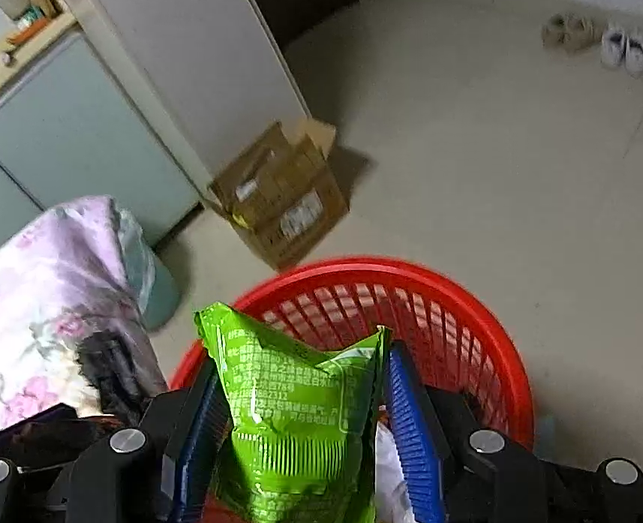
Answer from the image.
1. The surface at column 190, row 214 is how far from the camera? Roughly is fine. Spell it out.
One thousand four hundred eighty-three millimetres
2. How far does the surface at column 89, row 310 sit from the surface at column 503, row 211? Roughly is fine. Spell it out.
Nine hundred seventy-five millimetres
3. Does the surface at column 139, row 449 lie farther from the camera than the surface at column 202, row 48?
No
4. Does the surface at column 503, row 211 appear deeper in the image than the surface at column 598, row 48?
No
